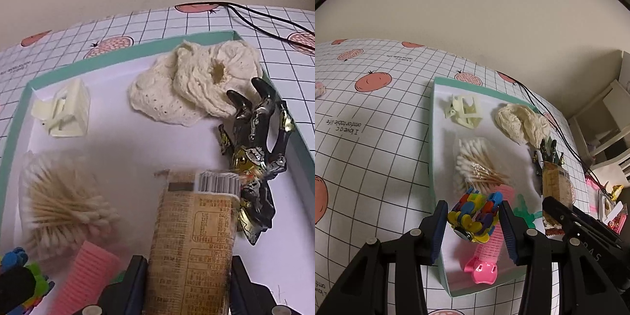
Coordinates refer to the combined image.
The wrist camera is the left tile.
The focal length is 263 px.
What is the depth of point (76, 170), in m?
0.165
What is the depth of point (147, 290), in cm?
10.6
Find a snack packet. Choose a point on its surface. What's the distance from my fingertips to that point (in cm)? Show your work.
Where the fingertips would meet: pixel (184, 267), depth ≈ 12.9 cm
Snack packet: pixel (195, 256), depth ≈ 10.7 cm
Ahead = object depth − fingertip depth = 10.7 − 12.9 = -2.2 cm
Right of the fingertips ≈ 0.4 cm
Down from the fingertips ≈ -1.1 cm
Total distance = √(ahead² + right² + down²) = √((-2.2)² + 0.4² + (-1.1)²) = 2.5 cm
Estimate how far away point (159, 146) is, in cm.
20.2
